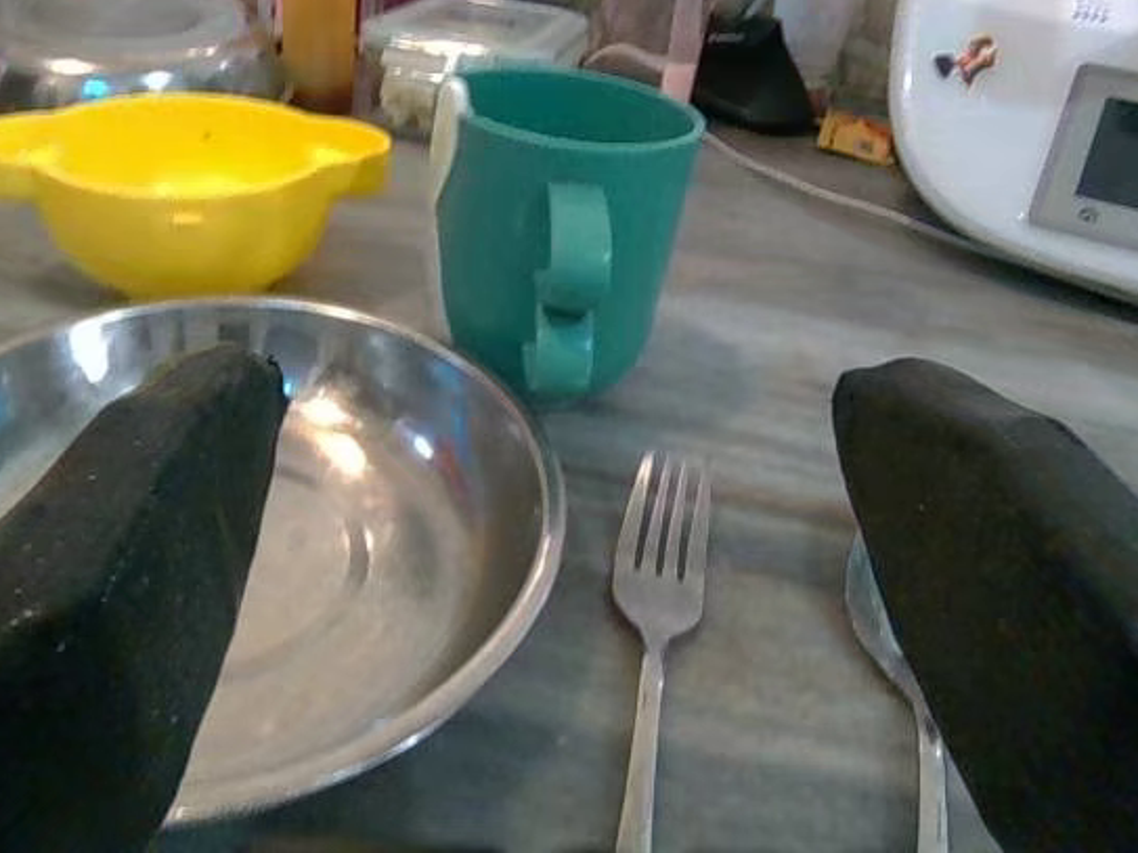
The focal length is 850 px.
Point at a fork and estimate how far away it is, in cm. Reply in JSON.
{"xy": [659, 581], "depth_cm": 21.6}
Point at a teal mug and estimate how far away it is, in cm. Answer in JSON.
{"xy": [560, 166], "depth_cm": 22.1}
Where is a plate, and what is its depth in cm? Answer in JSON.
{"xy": [411, 529], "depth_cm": 21.3}
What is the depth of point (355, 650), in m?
0.187
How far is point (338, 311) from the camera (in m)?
0.258
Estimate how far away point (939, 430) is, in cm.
8.0
